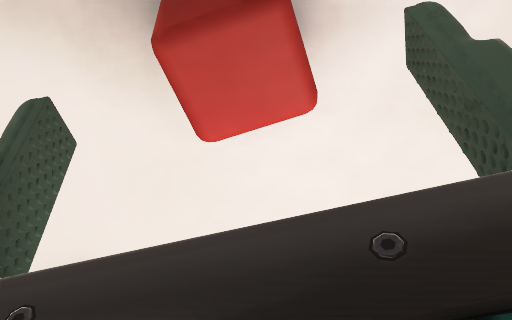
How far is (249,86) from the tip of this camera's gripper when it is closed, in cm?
0.7

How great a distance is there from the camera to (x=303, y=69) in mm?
150

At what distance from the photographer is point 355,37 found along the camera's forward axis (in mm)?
194

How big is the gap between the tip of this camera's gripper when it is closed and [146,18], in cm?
5.6

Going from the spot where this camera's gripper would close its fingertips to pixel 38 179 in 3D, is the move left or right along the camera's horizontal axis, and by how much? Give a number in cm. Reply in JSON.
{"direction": "left", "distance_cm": 5.2}

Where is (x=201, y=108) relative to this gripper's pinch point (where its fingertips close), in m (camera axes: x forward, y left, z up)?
(0.005, 0.009, -0.008)

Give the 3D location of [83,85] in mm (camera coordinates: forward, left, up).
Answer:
(200, 73, 31)

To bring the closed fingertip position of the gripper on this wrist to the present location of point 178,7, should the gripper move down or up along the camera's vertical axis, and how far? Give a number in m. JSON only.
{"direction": "up", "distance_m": 0.023}

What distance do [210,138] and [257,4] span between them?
4.9cm

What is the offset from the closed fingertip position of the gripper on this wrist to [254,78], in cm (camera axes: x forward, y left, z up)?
(-0.1, -0.8, 0.0)

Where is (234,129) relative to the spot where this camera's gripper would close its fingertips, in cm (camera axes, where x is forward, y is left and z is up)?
(1.1, -0.1, -1.5)

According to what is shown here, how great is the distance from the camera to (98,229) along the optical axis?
9.98 inches

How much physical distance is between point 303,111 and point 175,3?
0.055m

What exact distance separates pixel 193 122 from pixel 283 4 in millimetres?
49

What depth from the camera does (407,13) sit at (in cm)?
13.6

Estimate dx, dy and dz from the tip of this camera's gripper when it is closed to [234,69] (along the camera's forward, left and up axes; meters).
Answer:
(-0.003, -0.002, 0.003)

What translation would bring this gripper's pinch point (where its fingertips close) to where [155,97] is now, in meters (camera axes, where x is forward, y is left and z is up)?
(0.055, 0.035, 0.002)

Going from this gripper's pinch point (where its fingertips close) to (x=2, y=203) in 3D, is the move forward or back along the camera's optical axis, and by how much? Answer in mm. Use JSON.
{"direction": "back", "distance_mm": 36}

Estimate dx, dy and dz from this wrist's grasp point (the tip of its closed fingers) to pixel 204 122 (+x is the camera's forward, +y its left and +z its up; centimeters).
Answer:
(0.8, 0.8, -1.3)

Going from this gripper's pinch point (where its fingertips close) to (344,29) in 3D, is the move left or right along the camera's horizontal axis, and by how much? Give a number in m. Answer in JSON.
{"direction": "right", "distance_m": 0.044}
